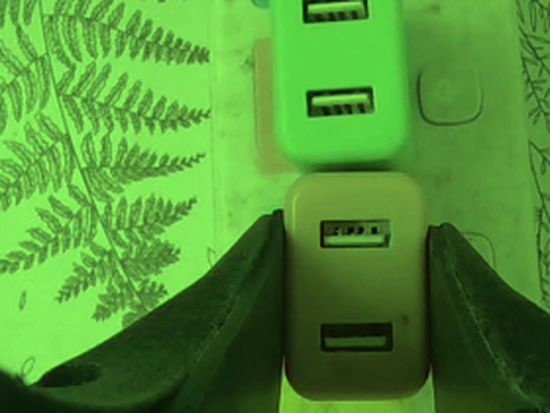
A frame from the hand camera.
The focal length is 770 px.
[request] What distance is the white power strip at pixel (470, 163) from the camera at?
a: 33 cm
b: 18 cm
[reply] b
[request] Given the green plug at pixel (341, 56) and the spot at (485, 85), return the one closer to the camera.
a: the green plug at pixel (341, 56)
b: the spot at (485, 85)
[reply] a
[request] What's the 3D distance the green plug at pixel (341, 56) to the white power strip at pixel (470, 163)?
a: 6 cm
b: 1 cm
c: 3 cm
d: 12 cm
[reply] a
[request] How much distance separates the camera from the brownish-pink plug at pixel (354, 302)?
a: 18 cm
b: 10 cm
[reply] b
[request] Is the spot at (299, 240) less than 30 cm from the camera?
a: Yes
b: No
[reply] a
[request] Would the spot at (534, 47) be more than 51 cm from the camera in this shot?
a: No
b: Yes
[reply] a
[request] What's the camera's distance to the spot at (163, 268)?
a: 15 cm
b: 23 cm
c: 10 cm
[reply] b
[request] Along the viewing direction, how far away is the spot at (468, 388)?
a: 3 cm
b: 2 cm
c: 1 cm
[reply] a
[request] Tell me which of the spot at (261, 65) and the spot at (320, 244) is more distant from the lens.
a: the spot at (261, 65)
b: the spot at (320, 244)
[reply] a
